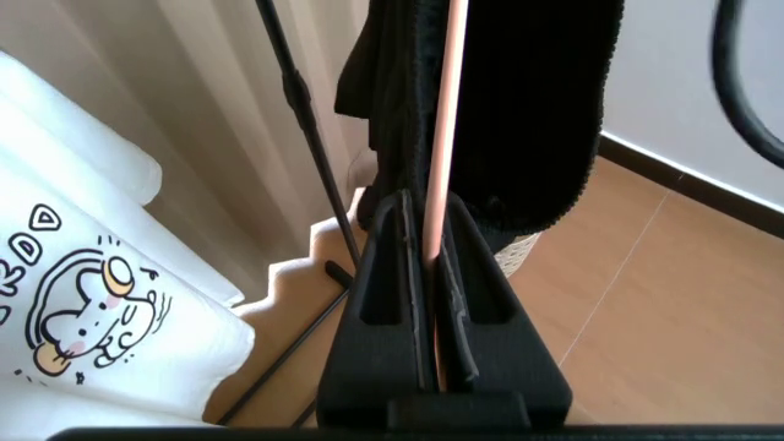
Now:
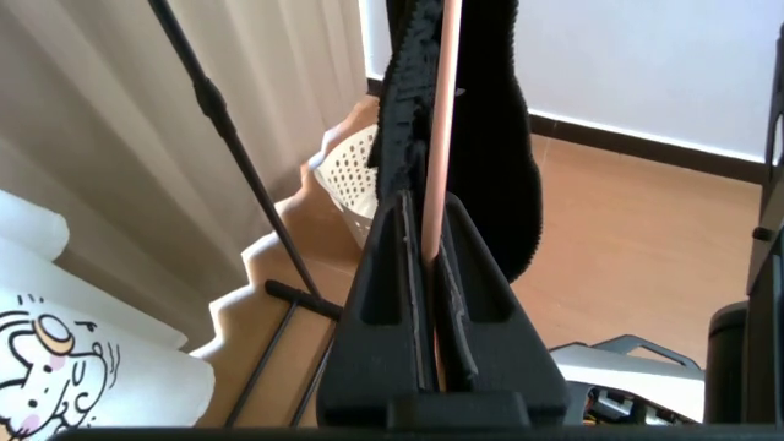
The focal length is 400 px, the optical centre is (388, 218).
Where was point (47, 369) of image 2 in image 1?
[102, 306]
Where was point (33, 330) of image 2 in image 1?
[101, 269]
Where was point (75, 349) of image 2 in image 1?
[132, 293]
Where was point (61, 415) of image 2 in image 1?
[104, 347]
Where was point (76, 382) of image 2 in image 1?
[124, 322]
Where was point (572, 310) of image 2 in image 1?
[637, 391]
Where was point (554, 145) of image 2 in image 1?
[673, 198]
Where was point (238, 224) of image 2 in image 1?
[316, 202]
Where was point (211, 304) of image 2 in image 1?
[275, 269]
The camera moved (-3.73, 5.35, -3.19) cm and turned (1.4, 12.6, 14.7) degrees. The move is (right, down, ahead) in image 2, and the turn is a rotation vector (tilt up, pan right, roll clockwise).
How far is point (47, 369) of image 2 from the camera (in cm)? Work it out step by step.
Same point in image 1: (102, 306)
Lens distortion: small
Corrected for the turn = (102, 306) rotated by (-1.4, -12.6, -14.7) degrees = (-17, 434)
Parallax in y = 434 - 369 = 65 px
Pixels from centre = 434 - 218 = 216 px
Depth = (focal length * move down - pixels from centre * move ahead) / parallax = (400 * 5.35 - 216 * (-3.19)) / 65 = (2140 - (-689.04)) / 65 = 2829.04 / 65 = 43.5 cm
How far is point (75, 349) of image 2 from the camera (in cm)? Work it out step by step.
Same point in image 1: (132, 293)
Lens distortion: small
Corrected for the turn = (132, 293) rotated by (-1.4, -12.6, -14.7) degrees = (20, 406)
Parallax in y = 406 - 349 = 57 px
Pixels from centre = 406 - 218 = 188 px
Depth = (focal length * move down - pixels from centre * move ahead) / parallax = (400 * 5.35 - 188 * (-3.19)) / 57 = (2140 - (-599.72)) / 57 = 2739.72 / 57 = 48.1 cm
